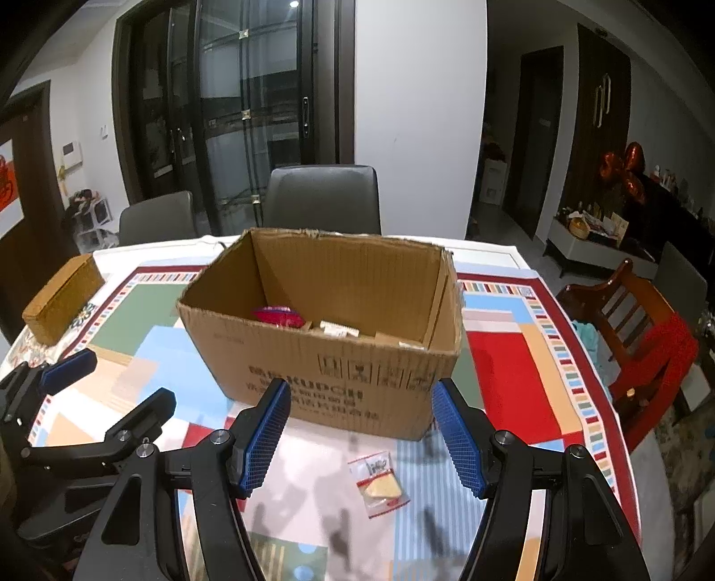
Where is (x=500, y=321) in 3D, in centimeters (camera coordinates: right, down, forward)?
(22.2, 2.1, 40.1)

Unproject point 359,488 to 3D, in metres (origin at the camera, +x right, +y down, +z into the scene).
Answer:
(-0.002, 0.168, 0.218)

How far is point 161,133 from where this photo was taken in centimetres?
131.1

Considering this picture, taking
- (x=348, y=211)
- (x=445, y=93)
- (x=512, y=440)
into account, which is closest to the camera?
(x=512, y=440)

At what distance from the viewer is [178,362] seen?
328mm

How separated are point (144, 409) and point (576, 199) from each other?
2.712 m

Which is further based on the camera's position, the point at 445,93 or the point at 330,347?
the point at 445,93

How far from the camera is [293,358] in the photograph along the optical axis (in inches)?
7.66

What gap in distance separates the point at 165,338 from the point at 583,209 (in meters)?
2.772

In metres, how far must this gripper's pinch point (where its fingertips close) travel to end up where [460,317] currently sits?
0.096

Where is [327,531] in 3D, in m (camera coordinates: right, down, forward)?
(-0.030, 0.201, 0.187)

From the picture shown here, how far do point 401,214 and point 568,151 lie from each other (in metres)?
1.741

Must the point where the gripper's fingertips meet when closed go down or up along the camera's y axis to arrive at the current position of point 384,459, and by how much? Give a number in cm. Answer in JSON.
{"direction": "down", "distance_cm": 11.2}

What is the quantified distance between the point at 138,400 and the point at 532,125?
3.438 m

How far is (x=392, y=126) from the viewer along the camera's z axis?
1.031 meters

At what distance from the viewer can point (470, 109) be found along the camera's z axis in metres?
0.931

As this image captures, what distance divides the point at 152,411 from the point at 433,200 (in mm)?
1364

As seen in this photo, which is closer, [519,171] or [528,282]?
[528,282]

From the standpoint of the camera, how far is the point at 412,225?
1.347 metres

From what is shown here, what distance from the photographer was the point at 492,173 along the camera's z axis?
9.131 ft

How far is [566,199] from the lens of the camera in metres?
1.729

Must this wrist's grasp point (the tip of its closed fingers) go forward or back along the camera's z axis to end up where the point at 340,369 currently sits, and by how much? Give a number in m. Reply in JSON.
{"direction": "forward", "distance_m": 0.061}

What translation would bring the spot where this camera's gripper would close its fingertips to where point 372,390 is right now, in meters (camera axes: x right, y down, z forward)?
(0.007, 0.025, 0.071)

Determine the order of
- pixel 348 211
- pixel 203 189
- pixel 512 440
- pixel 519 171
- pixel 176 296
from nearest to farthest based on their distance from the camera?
1. pixel 512 440
2. pixel 176 296
3. pixel 348 211
4. pixel 203 189
5. pixel 519 171

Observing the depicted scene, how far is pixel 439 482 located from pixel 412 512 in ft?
0.135

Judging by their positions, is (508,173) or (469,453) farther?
(508,173)

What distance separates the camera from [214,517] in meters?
0.044
